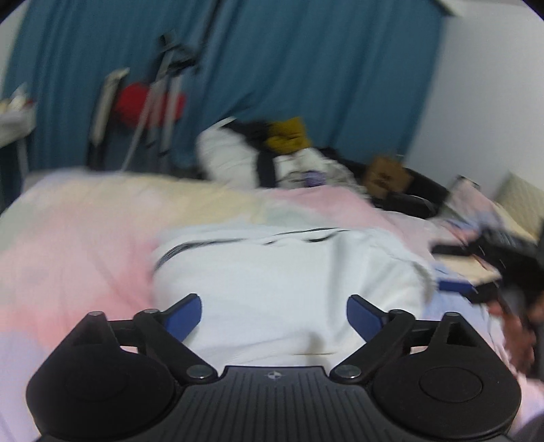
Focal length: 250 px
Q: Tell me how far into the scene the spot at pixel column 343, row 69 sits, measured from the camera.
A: 1530 millimetres.
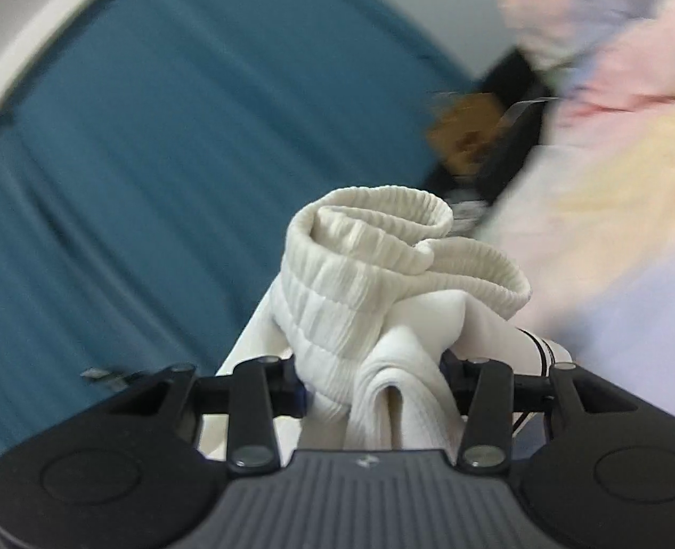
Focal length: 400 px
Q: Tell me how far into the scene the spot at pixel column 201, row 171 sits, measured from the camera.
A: 1575 millimetres.
